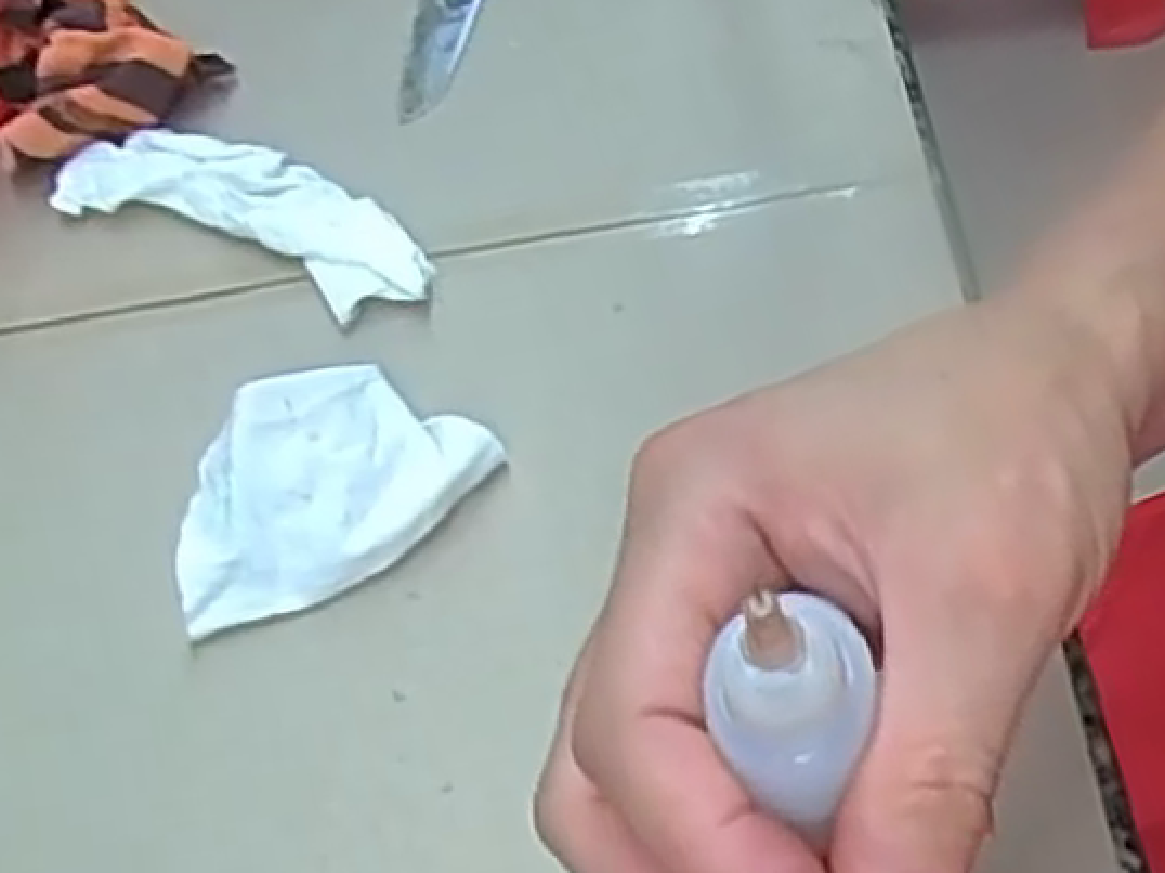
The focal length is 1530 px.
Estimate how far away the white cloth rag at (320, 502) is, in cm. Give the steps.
Endpoints: (178, 540), (505, 450)
Physical size ~ 7.7 cm
Size in pixels = sqrt((505 - 178)**2 + (540 - 450)**2) = 339 px
Depth = focal length * physical size / size in pixels = 1530 * 7.7 / 339 = 34.8 cm
